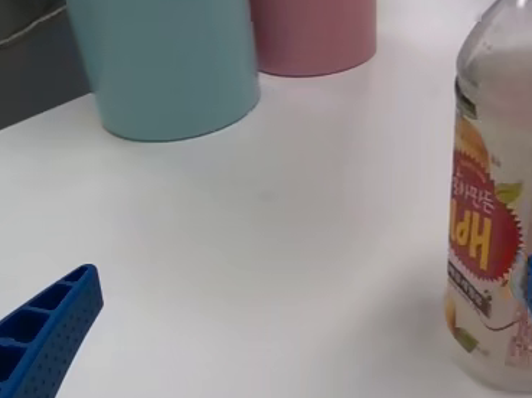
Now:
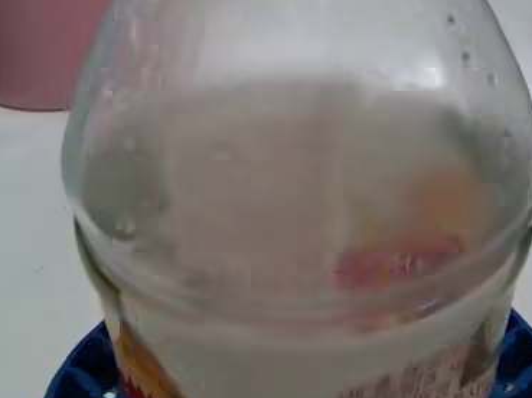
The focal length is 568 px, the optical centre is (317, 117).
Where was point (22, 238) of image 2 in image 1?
[303, 145]
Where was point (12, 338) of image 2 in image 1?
[313, 190]
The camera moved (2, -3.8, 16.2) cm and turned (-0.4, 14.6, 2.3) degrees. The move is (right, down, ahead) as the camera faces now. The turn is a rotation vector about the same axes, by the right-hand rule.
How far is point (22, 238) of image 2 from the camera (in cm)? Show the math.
In image 1: (303, 145)
Lens distortion: small
With the camera's turn undone = (303, 145) rotated by (0.4, -14.6, -2.3) degrees = (155, 146)
Disparity in x = 155 - 22 = 133 px
Pixels from centre = 155 - 317 = -162 px
Depth = (focal length · move right - pixels from centre · move ahead) / disparity = (568 · 2 - (-162) · 16.2) / 133 = (1136 - (-2624.4)) / 133 = 3760.4 / 133 = 28.3 cm
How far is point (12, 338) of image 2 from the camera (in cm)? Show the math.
In image 1: (313, 190)
Lens distortion: small
With the camera's turn undone = (313, 190) rotated by (0.4, -14.6, -2.3) degrees = (168, 191)
Disparity in x = 168 - 12 = 156 px
Pixels from centre = 168 - 317 = -149 px
Depth = (focal length · move right - pixels from centre · move ahead) / disparity = (568 · 2 - (-149) · 16.2) / 156 = (1136 - (-2413.8)) / 156 = 3549.8 / 156 = 22.8 cm
